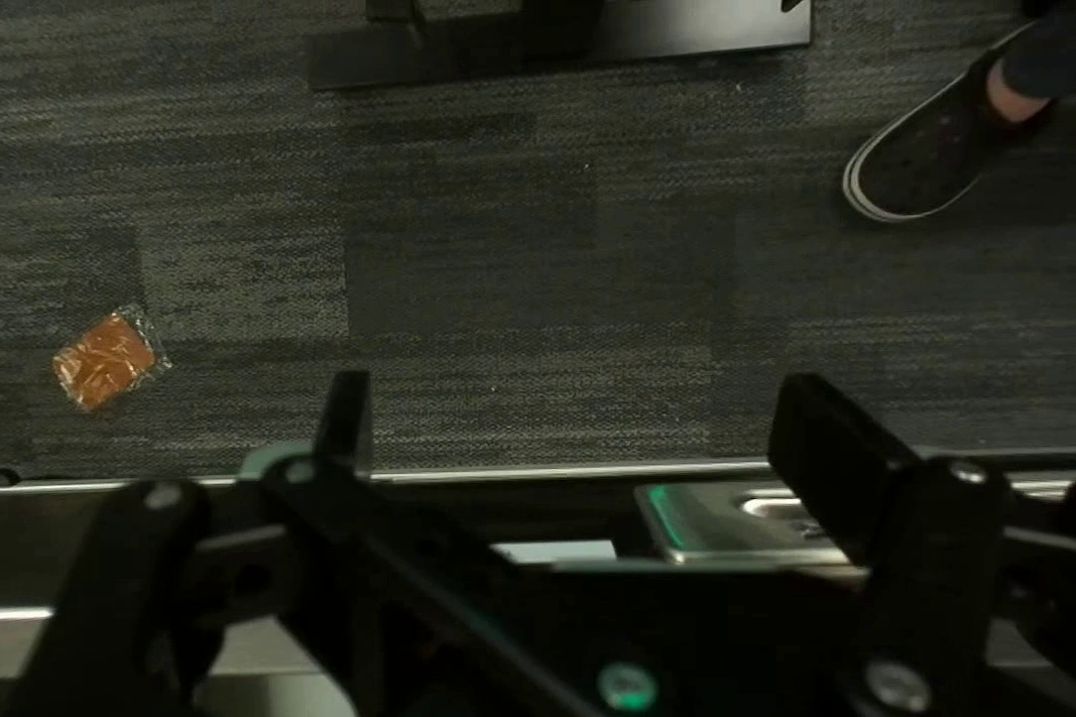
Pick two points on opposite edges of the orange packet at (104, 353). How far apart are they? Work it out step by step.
Physical size: about 11.9 cm
Opposite edges: (88, 328), (130, 392)
Apparent size = sqrt((130 - 88)^2 + (392 - 328)^2) = 77 px
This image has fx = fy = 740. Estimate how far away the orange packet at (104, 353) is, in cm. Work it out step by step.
Depth = focal length * physical size / apparent size = 740 * 11.9 / 77 = 114.4 cm
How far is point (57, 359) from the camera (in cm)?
116.7
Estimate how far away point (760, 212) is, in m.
1.01
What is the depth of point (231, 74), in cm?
107.6
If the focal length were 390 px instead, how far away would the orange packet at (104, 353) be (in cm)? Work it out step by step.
Depth = focal length * physical size / apparent size = 390 * 11.9 / 77 = 60.3 cm
